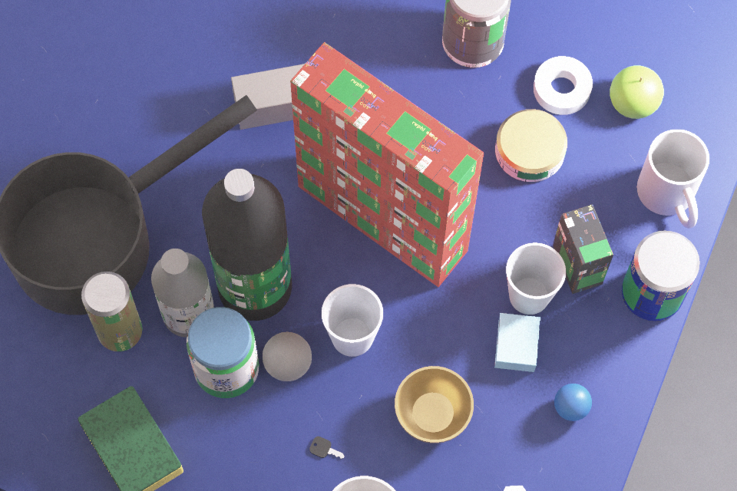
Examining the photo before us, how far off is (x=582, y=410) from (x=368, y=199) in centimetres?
34.1

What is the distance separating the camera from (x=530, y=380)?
6.807 ft

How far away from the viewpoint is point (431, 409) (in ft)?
6.750

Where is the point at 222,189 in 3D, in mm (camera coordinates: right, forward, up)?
(-152, 1860, 59)

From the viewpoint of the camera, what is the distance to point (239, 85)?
2.154 metres

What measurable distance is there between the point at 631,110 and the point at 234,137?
48.3 cm

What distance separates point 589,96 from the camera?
2.194 meters

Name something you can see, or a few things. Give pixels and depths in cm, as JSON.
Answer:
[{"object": "bowl", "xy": [434, 404], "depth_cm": 205.9}, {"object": "sponge", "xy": [130, 443], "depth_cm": 201.0}]

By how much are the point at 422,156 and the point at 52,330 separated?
1.713ft

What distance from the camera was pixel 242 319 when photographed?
197.5 centimetres

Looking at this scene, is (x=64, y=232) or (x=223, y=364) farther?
(x=64, y=232)

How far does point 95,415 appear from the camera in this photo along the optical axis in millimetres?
2022

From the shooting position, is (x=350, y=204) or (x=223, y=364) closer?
(x=223, y=364)

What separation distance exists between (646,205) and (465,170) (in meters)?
0.377

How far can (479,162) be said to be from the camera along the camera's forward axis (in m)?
1.875

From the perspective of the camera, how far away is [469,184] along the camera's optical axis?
74.86 inches

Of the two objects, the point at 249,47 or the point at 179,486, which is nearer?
the point at 179,486

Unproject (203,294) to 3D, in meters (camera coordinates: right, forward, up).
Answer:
(-0.184, 1.999, -0.055)
